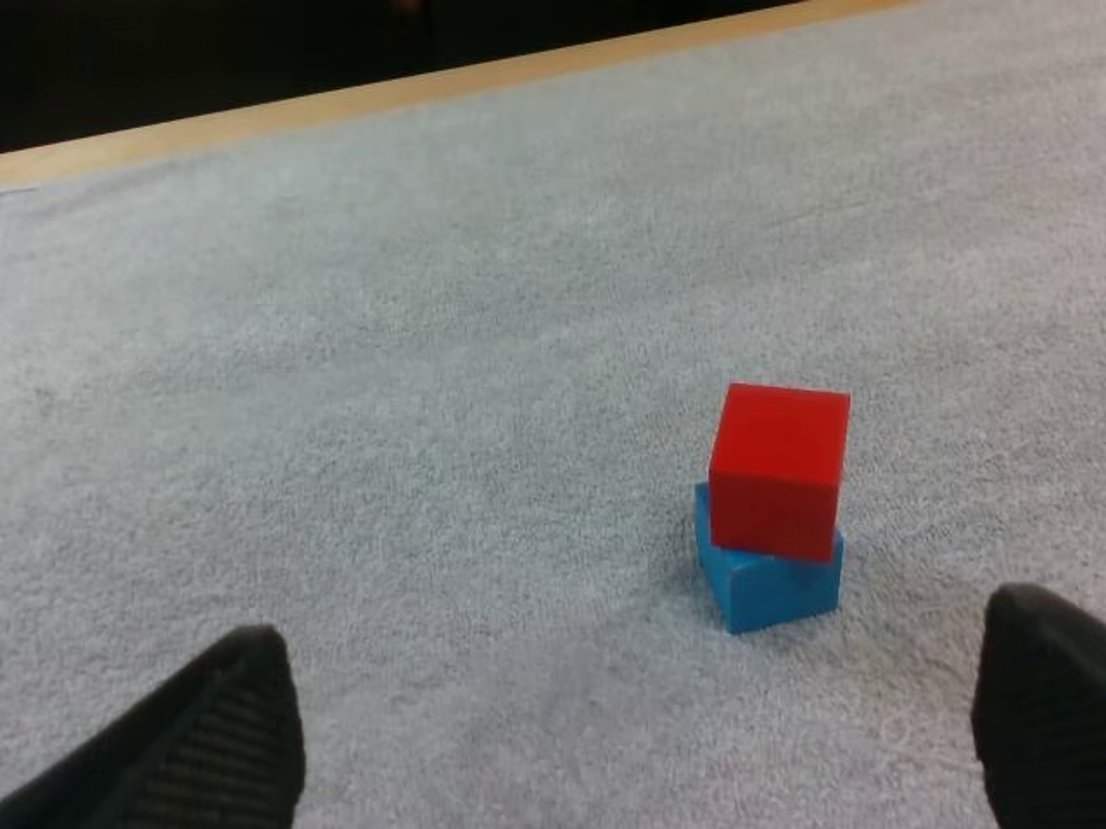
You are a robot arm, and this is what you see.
Query: Which of the blue cube at pixel (762, 591) or the red cube at pixel (778, 458) has the larger y coordinate if y increases upward in the image?
Result: the red cube
Query: A person stands in front of the camera, facing it. Which of their hands, left or right, is nearer to the red cube at pixel (778, 458)?
Result: left
Query: If a scanner read this picture from top to bottom, which of the red cube at pixel (778, 458) or the blue cube at pixel (762, 591) would get scanned first?
Result: the red cube
